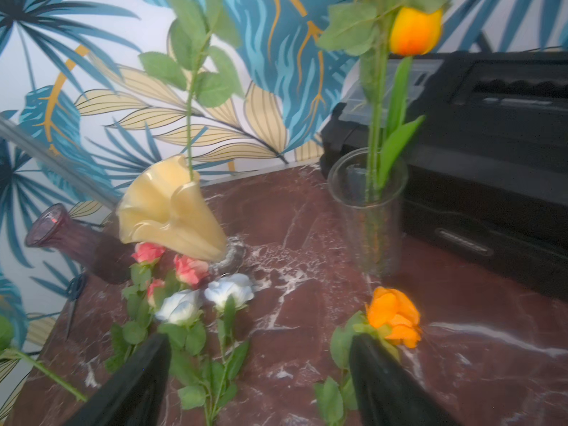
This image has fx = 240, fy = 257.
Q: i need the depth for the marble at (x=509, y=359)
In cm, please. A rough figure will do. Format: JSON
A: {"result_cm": 29}
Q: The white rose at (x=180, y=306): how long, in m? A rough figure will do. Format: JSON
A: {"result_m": 0.08}
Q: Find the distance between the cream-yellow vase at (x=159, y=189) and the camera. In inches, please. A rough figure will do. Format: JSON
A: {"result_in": 17}
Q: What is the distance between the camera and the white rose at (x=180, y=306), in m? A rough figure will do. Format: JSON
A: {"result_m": 0.45}
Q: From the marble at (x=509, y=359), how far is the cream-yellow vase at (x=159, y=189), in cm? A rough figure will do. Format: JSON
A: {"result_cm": 53}
